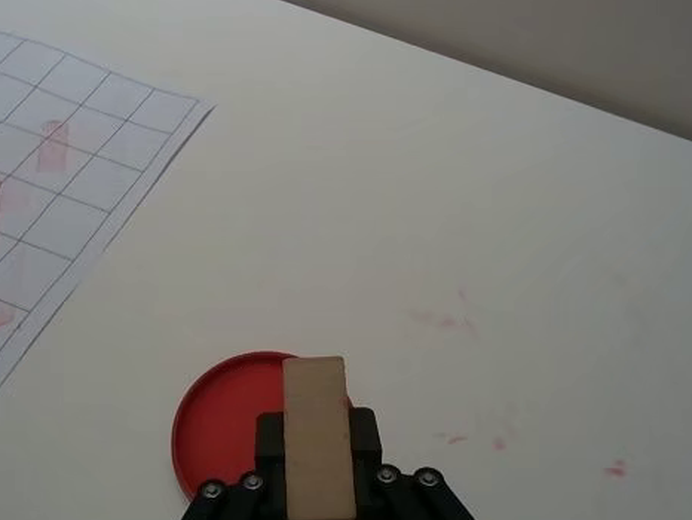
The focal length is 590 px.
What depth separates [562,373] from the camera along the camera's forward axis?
0.244 metres

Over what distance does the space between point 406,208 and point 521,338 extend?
0.266 ft

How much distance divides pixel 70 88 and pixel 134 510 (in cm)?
21.8

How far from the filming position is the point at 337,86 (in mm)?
329

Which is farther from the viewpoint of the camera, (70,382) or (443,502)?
(70,382)

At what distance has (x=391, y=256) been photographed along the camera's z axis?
10.51 inches

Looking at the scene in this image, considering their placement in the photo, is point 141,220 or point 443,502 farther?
point 141,220

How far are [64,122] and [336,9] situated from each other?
0.619ft

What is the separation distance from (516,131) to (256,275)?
17.3 cm

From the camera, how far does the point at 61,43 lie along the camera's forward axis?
31.3cm

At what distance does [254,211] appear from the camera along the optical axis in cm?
27.0

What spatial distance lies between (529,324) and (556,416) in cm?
4.2

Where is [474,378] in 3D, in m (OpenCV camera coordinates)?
(0.051, 0.047, 0.236)

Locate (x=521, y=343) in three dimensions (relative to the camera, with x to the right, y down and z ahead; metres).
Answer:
(0.074, 0.035, 0.250)

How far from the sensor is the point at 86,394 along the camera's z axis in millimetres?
203

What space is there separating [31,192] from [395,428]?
0.188 m

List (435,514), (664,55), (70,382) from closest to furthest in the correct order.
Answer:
1. (435,514)
2. (70,382)
3. (664,55)

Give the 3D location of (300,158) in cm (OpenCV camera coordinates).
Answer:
(-2.3, -5.1, 29.4)

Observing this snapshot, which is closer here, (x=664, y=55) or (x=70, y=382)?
(x=70, y=382)

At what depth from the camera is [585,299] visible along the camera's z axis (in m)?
0.271

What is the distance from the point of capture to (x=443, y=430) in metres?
0.219

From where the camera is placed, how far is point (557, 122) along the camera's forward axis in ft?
1.110

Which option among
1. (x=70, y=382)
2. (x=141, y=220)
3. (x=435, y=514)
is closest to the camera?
(x=435, y=514)
